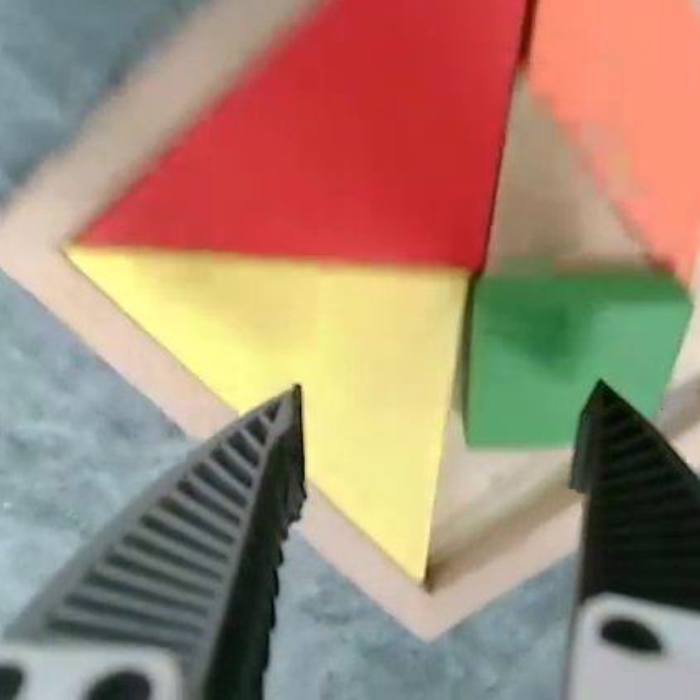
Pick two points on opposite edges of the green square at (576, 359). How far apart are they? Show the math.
Physical span ≈ 3.7 cm
Edges: (470, 359), (676, 359)
Span in the image = 676 - 470 = 206 px
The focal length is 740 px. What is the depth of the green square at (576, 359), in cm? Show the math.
Distance = focal length × physical span / span in the image = 740 × 3.7 / 206 = 13.3 cm
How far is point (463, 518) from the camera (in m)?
0.16
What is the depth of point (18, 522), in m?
0.16
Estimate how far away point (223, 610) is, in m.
0.08
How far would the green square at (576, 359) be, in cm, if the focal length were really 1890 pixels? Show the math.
Distance = focal length × physical span / span in the image = 1890 × 3.7 / 206 = 33.9 cm
